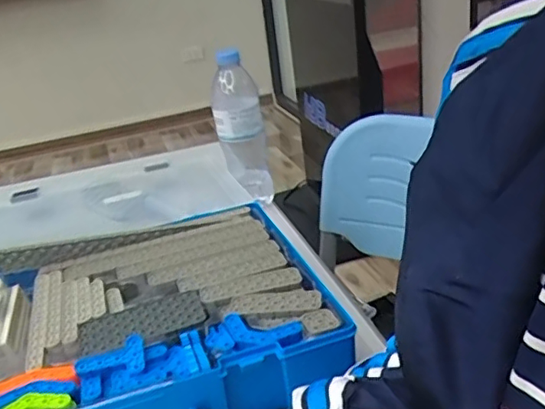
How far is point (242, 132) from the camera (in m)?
0.73
